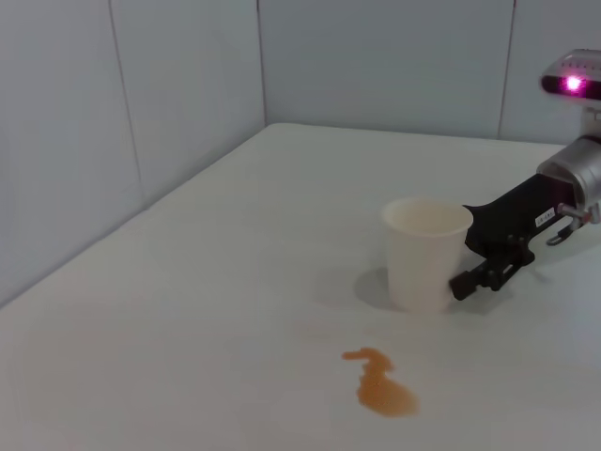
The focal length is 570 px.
Operator: Cutting away the image from the bottom up, is the stain gone before the white paper cup?
Robot: Yes.
Operator: If pixel rows were numbered from the bottom of the photo upward, which of the white paper cup or the stain would sit on a higher-numbered row?
Robot: The white paper cup.
